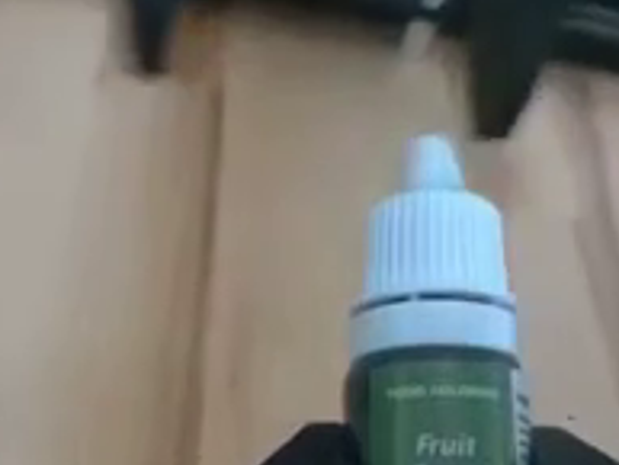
- the point at (607, 261) range from camera: 38 cm
- estimated depth of the point at (351, 238): 35 cm
- measured depth of the point at (527, 126): 42 cm
- sensor-to-point at (293, 46) distance: 42 cm
- farther of the point at (521, 261) and the point at (210, 412): the point at (521, 261)
- sensor-to-point at (546, 460) distance: 9 cm
